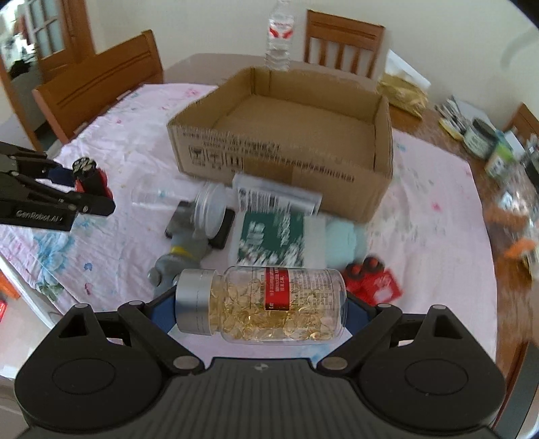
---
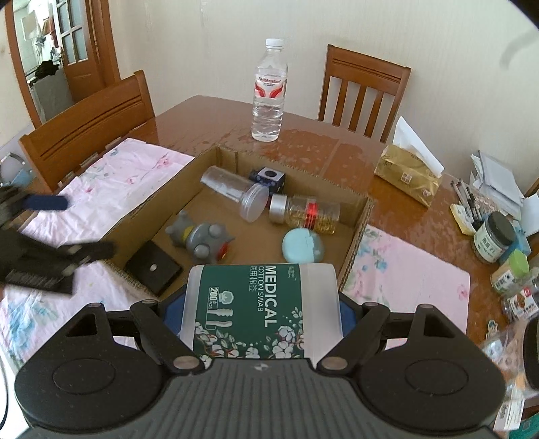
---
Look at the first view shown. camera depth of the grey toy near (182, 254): 216 mm
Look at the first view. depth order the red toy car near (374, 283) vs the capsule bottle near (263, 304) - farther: the red toy car
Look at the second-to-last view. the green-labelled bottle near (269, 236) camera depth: 219 mm
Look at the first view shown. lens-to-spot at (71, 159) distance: 347 mm
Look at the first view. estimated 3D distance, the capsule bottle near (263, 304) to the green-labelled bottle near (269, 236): 108 mm
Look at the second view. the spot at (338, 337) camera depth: 102 mm
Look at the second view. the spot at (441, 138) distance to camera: 939 mm
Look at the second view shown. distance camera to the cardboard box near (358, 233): 285 mm
